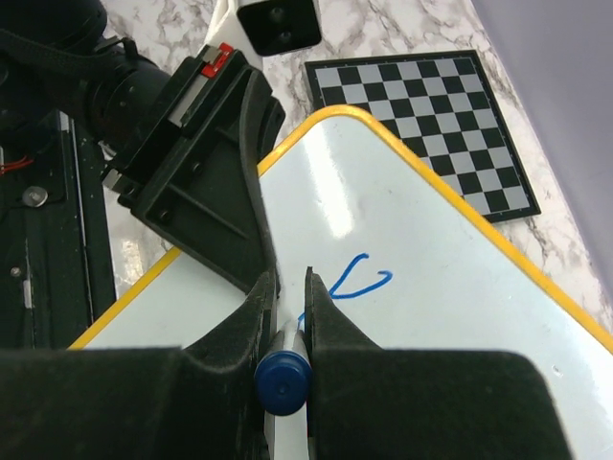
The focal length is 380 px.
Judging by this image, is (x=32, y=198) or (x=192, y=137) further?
(x=32, y=198)

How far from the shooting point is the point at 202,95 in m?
0.187

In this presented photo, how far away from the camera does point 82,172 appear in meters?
0.524

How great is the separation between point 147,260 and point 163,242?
0.030m

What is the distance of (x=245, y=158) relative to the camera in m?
0.191

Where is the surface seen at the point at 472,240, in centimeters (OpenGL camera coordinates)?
(8.5, -0.4, -19.6)

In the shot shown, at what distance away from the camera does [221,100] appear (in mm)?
193

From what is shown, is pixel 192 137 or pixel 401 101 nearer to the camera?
pixel 192 137

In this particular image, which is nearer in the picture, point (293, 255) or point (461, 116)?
point (293, 255)

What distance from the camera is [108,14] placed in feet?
1.980

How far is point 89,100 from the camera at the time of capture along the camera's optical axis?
21.3 centimetres

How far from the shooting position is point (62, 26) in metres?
0.182

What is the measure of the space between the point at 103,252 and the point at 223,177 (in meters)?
0.377

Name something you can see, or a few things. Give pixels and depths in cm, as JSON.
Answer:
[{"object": "blue V-shaped stroke", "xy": [358, 294], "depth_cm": 19.6}]

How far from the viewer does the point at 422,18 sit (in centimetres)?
70.1

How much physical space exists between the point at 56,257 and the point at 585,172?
78.8cm

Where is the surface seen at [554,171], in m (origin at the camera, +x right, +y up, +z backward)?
(0.424, 0.105, -0.644)

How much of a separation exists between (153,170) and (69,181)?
403 millimetres
